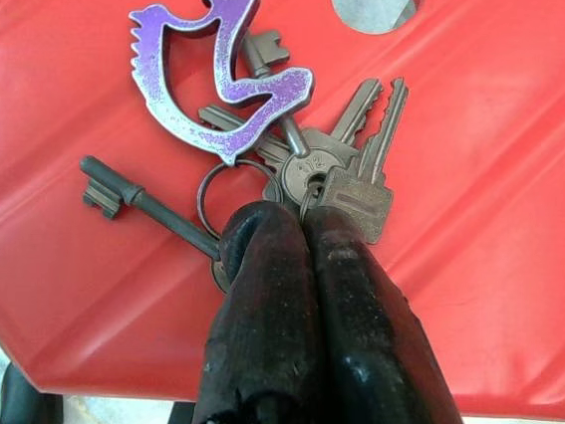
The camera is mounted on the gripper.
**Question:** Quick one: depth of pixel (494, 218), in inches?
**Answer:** 4.6 in.

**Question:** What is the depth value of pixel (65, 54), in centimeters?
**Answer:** 12.4 cm.

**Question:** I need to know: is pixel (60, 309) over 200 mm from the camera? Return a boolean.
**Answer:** False

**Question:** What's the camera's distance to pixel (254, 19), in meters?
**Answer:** 0.129 m.

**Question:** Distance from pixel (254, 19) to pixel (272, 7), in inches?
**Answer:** 0.3 in.

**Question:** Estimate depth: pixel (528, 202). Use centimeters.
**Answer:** 11.7 cm.

